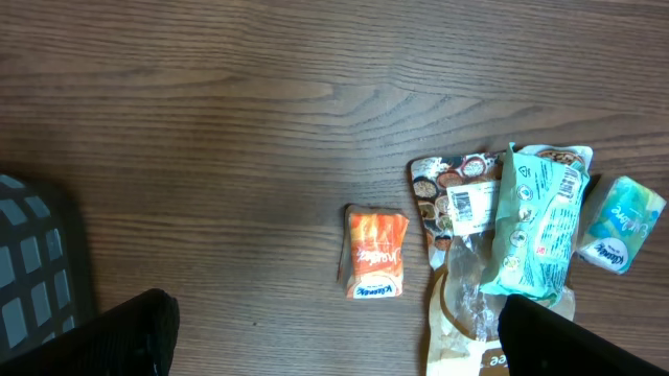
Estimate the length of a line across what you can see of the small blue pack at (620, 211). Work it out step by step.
True span ≈ 7.7 cm
Edges: (591, 263), (637, 183)
Apparent span = √((637 − 591)² + (263 − 183)²) = 92 px
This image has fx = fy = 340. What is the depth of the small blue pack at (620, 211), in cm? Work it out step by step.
Depth = focal length × true span ÷ apparent span = 340 × 7.7 ÷ 92 = 28.5 cm
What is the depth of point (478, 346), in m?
0.287
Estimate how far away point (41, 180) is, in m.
0.281
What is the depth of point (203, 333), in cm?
30.9
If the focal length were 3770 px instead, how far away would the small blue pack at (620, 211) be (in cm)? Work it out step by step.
Depth = focal length × true span ÷ apparent span = 3770 × 7.7 ÷ 92 = 315.5 cm
